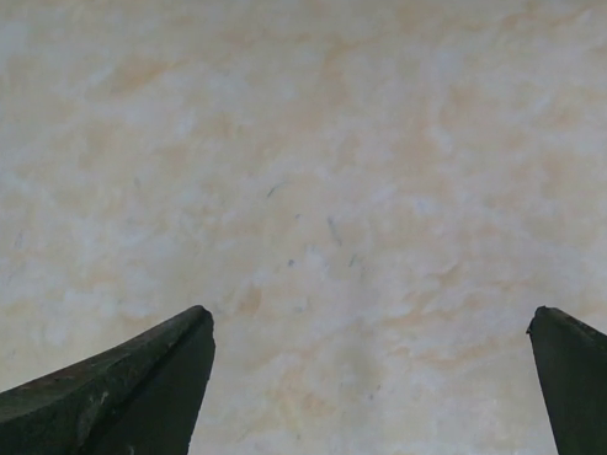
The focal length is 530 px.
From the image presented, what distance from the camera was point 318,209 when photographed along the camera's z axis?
1.309ft

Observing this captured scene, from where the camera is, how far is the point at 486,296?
0.365 meters

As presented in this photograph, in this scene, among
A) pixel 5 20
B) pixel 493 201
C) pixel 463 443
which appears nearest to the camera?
pixel 463 443

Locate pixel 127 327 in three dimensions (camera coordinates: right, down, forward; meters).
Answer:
(-0.119, 0.070, 0.389)

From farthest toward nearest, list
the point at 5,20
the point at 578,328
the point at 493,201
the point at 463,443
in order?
1. the point at 5,20
2. the point at 493,201
3. the point at 463,443
4. the point at 578,328

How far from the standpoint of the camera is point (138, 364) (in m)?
0.108

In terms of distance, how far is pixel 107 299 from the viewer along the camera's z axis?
0.397 metres

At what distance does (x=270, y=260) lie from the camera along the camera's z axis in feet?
1.286

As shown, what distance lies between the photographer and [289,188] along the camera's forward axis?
0.407 m

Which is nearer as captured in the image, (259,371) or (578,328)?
(578,328)

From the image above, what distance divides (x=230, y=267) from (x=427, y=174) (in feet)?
0.528

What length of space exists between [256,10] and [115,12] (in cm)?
11.7

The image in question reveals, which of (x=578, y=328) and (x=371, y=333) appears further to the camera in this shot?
(x=371, y=333)

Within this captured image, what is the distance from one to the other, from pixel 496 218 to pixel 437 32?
16.8 centimetres

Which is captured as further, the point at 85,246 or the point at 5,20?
the point at 5,20

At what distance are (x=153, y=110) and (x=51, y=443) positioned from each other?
388mm

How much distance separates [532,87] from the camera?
1.342 feet

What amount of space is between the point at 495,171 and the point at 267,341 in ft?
0.690

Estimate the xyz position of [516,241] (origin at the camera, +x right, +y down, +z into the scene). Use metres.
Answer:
(0.157, 0.010, 0.374)

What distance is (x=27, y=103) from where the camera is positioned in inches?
17.90

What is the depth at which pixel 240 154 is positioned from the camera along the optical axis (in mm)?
420

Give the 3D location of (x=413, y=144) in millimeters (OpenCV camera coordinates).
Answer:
(85, -64, 406)

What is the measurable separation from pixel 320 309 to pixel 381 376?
6.3 cm
